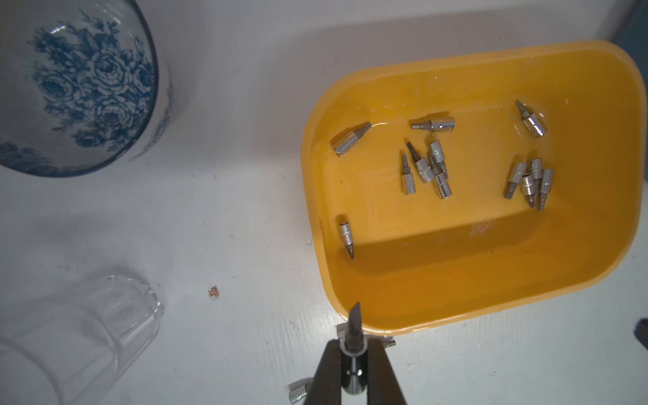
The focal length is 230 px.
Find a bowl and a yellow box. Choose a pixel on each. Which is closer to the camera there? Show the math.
Bowl: at (86, 90), depth ~ 15.9 cm
Yellow box: at (469, 255), depth ~ 22.3 cm
Comparison: 15.9 < 22.3
Closer to the camera: bowl
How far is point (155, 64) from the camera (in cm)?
14.2
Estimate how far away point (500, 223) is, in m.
0.230
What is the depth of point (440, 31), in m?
0.198
